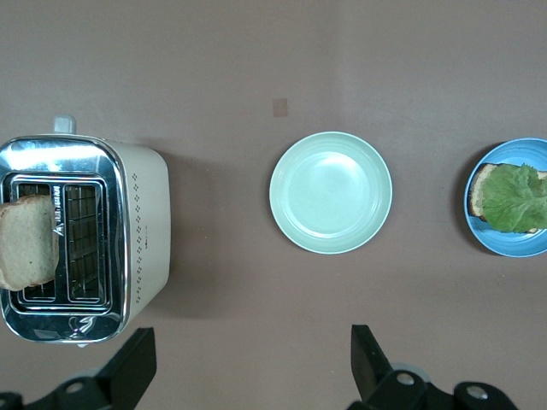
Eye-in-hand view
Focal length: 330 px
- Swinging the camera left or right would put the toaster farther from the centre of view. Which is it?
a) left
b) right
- b
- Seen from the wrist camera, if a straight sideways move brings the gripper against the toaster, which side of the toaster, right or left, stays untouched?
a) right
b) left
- b
